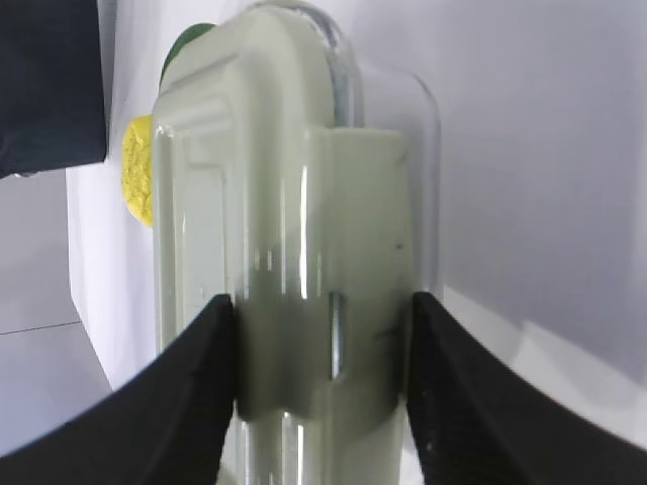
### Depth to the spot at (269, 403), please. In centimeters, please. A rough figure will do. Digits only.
10

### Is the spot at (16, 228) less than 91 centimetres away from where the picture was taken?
no

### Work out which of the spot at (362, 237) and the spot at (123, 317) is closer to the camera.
spot at (362, 237)

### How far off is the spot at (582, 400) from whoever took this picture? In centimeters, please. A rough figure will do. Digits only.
11

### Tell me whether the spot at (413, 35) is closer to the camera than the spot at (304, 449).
no

